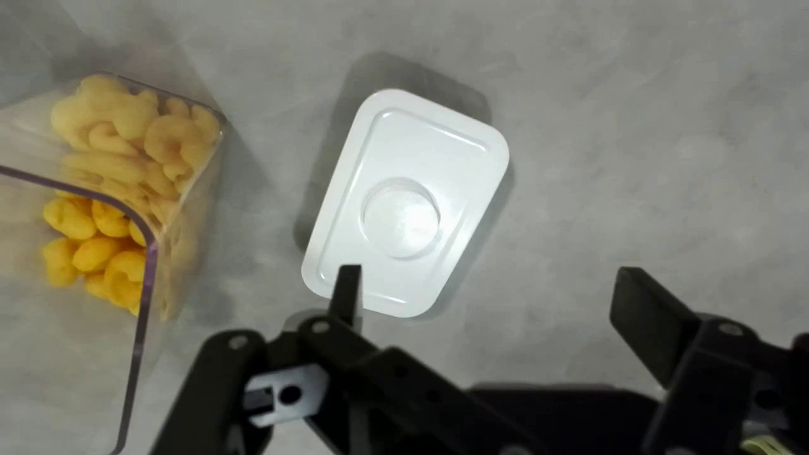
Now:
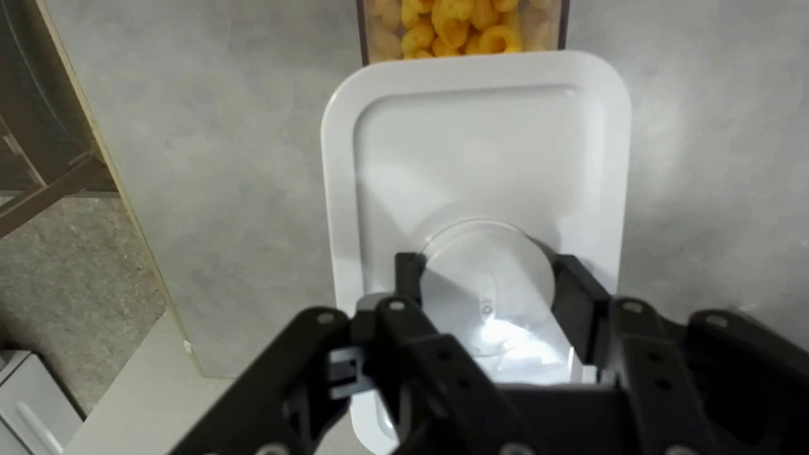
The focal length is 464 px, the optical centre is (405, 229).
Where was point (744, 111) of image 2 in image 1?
[420, 317]
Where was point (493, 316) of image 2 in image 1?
out of view
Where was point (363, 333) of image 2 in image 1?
on the gripper
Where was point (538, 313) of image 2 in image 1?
out of view
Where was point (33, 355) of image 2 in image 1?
out of view
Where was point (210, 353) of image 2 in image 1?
out of view
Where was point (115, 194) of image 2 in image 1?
out of view
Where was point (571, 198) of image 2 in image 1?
out of view
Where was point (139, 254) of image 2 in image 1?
out of view
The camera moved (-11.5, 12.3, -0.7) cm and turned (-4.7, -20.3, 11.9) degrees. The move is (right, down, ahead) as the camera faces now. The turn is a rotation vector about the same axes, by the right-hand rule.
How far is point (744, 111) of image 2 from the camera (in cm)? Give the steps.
In image 1: (420, 317)
Lens distortion: small
With the camera's turn undone = (420, 317) rotated by (4.7, 20.3, -11.9) degrees = (607, 260)
Parallax in y = 260 − 111 = 149 px
Pixels from centre = 260 − 229 = 31 px
Depth = (focal length × move down − pixels from centre × move ahead) ÷ parallax = (464 × 12.3 − 31 × (-0.7)) ÷ 149 = (5707.2 − (-21.7)) ÷ 149 = 5728.9 ÷ 149 = 38.4 cm
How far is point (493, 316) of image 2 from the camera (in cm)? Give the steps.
In image 1: out of view, so can't triangulate
Estimated depth ≈ 17.2 cm
